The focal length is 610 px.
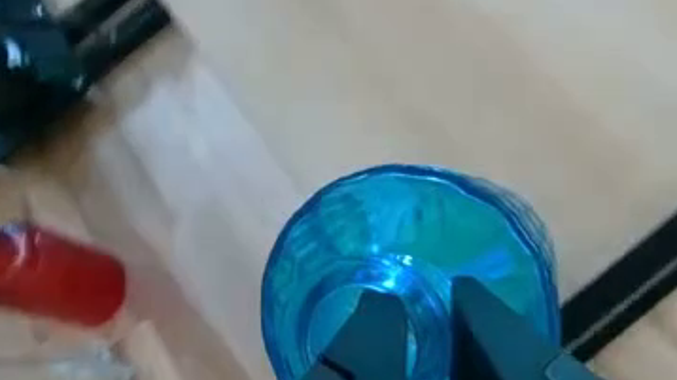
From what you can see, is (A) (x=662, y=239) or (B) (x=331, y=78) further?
(B) (x=331, y=78)

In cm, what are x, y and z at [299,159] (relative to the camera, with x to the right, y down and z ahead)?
(-1.8, -1.4, 29.5)

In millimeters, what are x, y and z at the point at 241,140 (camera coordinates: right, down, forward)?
(-76, -39, 491)

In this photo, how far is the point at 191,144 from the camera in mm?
505

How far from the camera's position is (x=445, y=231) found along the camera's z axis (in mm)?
119

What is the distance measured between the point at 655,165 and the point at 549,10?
0.09 metres

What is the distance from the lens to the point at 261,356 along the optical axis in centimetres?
42.1

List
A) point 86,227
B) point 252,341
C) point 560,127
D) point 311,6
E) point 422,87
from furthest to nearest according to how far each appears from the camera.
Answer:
point 86,227
point 252,341
point 311,6
point 422,87
point 560,127

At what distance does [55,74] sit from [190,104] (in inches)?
4.75

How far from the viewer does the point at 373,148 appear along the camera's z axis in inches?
11.23

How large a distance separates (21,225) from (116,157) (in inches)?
5.14

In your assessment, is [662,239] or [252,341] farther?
[252,341]

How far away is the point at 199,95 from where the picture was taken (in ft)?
1.71

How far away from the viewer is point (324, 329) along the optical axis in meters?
0.11

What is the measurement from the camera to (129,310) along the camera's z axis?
1.530ft

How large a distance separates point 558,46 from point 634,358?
19.4 centimetres

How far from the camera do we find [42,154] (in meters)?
0.55

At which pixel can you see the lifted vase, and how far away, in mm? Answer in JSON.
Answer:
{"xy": [403, 290], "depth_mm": 102}

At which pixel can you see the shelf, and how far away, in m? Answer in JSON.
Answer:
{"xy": [505, 51], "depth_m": 0.281}
